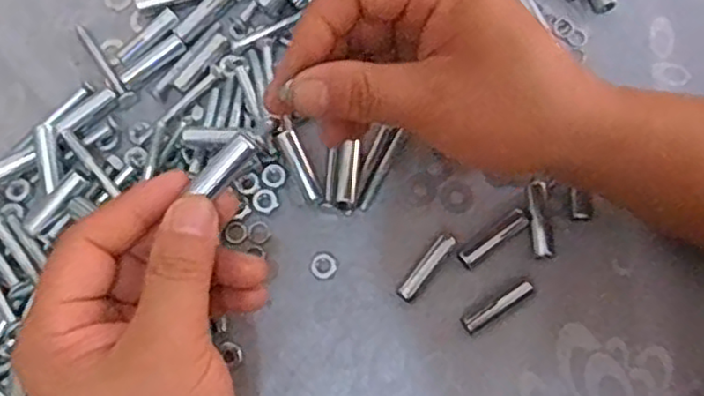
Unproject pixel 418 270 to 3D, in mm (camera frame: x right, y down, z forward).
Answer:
(34, 36, 340)

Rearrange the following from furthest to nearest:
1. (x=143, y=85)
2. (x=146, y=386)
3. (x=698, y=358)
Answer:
(x=143, y=85) → (x=698, y=358) → (x=146, y=386)

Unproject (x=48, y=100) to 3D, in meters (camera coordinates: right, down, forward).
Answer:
(-0.167, -0.053, 0.378)

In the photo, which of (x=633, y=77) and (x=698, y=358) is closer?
(x=698, y=358)

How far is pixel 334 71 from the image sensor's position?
267 millimetres

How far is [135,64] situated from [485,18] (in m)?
0.204

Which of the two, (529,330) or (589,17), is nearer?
(529,330)

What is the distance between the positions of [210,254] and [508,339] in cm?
16.2

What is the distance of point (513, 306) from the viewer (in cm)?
33.9

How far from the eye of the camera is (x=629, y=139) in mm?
271

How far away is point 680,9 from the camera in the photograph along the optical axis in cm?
38.0

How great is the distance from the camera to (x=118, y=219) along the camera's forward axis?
0.260 m

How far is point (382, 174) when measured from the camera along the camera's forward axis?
1.162ft

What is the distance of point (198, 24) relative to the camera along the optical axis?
0.380 meters

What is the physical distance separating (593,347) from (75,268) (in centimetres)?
24.5

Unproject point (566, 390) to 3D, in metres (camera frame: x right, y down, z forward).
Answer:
(0.106, 0.096, 0.333)

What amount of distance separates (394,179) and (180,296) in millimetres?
154

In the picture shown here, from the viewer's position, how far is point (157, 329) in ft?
0.778

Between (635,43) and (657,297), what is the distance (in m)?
0.141

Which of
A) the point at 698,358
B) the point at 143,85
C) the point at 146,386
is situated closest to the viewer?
the point at 146,386

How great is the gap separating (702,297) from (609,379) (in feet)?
0.212

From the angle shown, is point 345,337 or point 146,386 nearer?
point 146,386

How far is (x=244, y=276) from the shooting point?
27.8 centimetres
